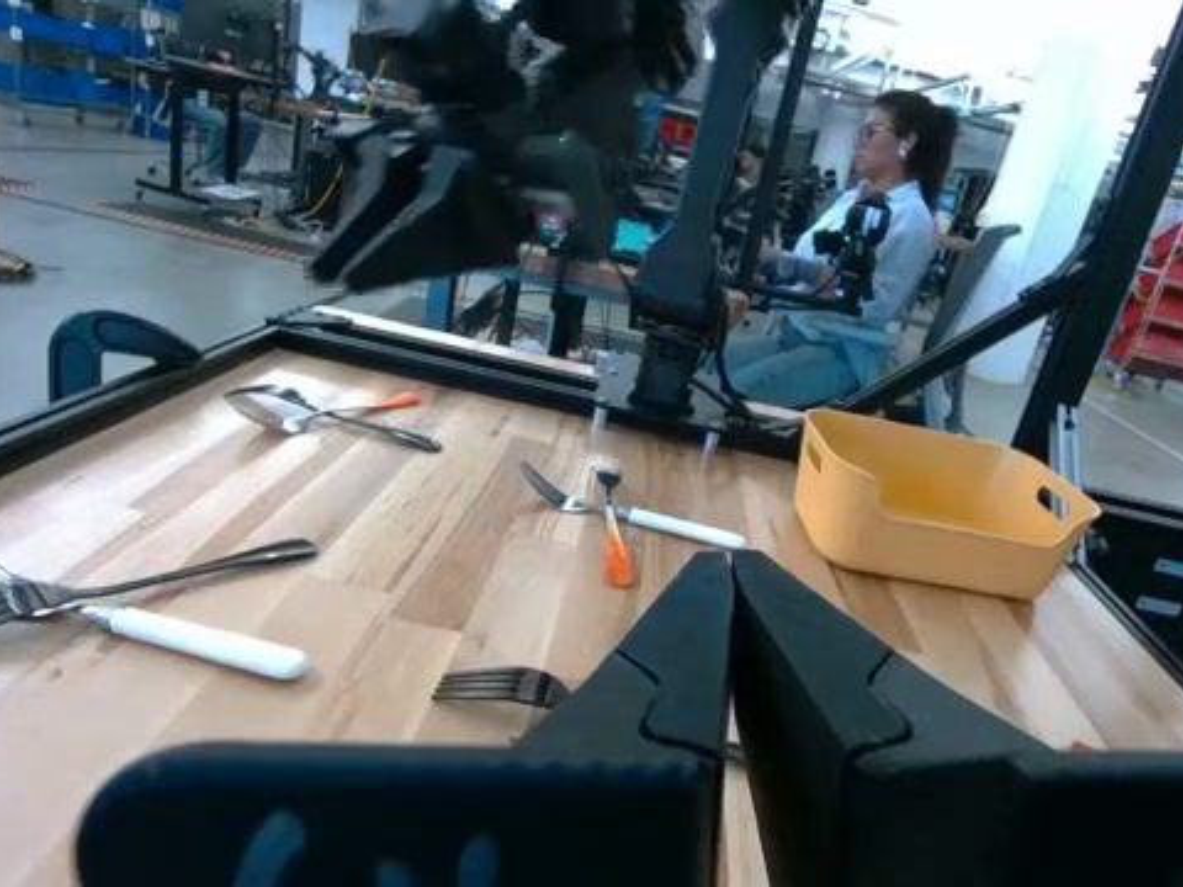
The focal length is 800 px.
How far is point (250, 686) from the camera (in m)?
0.336
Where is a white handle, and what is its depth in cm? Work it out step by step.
Position in the image: (227, 649)
Endpoints: (85, 607), (306, 670)
Apparent span = √((306 - 85)² + (670 - 607)²) = 230 px
True span ≈ 10.4 cm
Depth = focal length × true span / apparent span = 800 × 10.4 / 230 = 36.2 cm
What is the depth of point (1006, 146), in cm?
404.4
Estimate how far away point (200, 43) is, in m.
4.774
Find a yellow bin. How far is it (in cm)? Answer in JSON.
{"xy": [908, 479], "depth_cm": 67.9}
